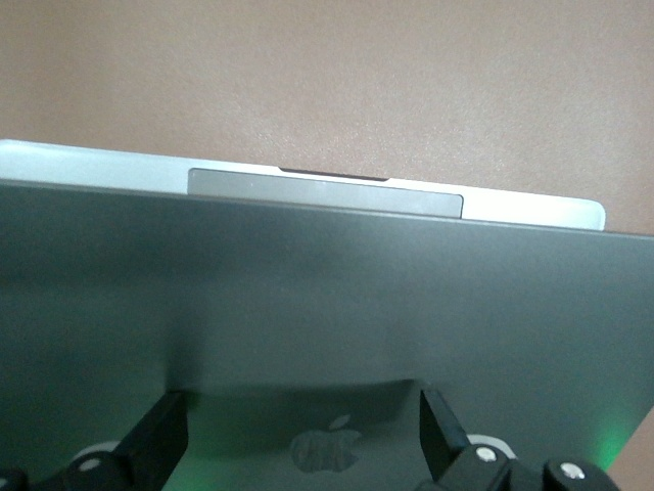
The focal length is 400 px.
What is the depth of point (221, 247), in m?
0.127
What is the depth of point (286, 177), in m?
0.190
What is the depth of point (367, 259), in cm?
13.6
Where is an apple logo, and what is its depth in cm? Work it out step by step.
Location: (328, 449)
Edge pixels: (294, 463), (361, 435)
Size in the image = sqrt((361 - 294)**2 + (463 - 435)**2) = 73 px
True size ~ 3.1 cm
Depth = focal length * true size / size in the image = 400 * 3.1 / 73 = 17.0 cm
